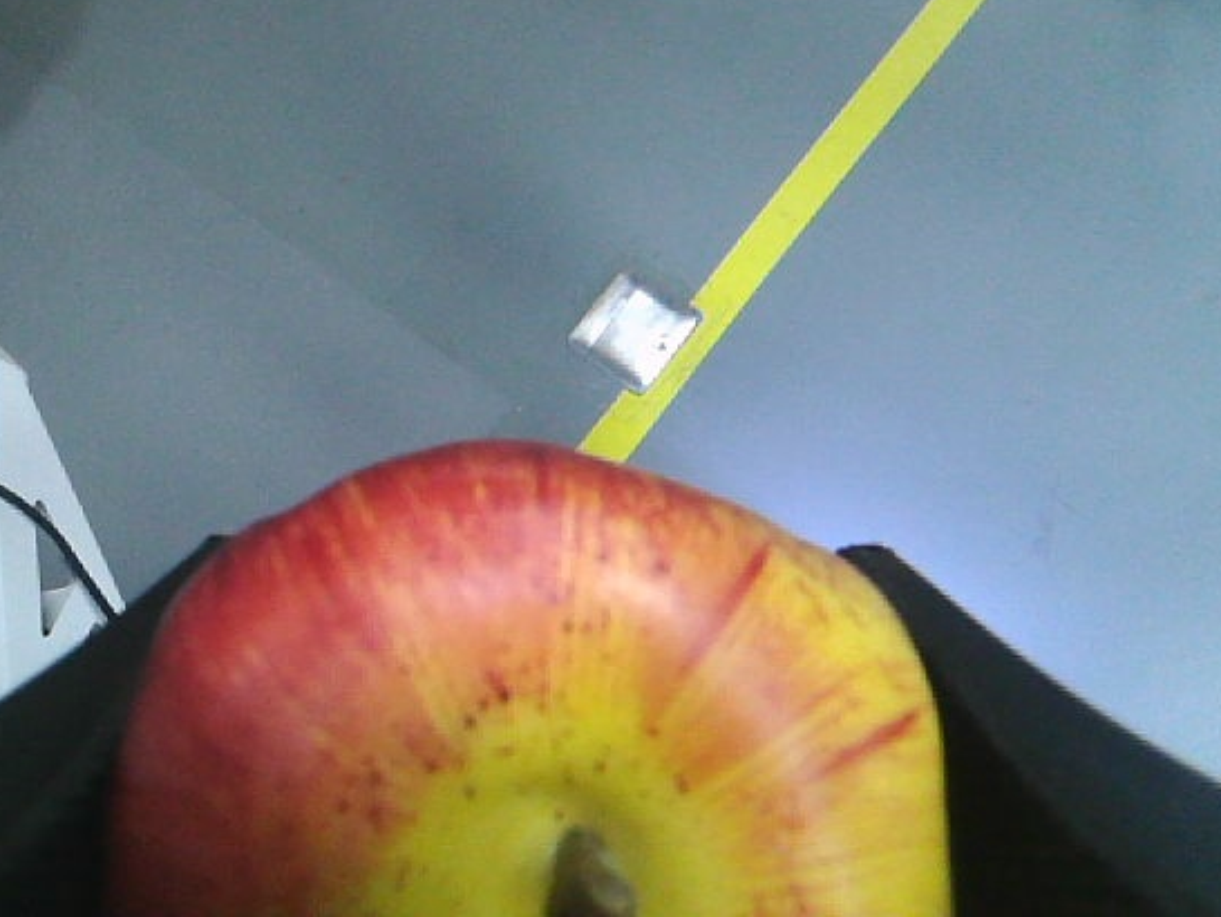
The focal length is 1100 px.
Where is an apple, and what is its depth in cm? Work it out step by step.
Position in the image: (504, 681)
Edge pixels: (144, 678), (924, 678)
Size in the image = 924 − 144 = 780 px
Actual size ≈ 6.3 cm
Depth = focal length × actual size ÷ size in the image = 1100 × 6.3 ÷ 780 = 8.9 cm
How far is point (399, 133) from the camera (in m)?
1.49
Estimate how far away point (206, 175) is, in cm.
157.0
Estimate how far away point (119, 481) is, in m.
1.36
